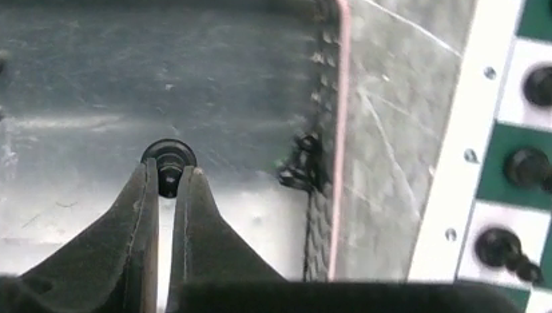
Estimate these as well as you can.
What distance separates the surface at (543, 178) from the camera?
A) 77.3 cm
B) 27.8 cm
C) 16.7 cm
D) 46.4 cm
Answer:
B
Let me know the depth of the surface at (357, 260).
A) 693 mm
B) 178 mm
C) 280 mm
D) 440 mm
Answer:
C
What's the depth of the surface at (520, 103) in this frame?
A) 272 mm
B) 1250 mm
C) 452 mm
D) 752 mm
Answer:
A
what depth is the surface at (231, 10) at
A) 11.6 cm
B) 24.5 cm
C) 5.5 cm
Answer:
B
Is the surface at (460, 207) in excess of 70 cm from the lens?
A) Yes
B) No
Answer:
B
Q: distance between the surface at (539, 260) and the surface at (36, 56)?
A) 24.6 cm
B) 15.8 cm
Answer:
A
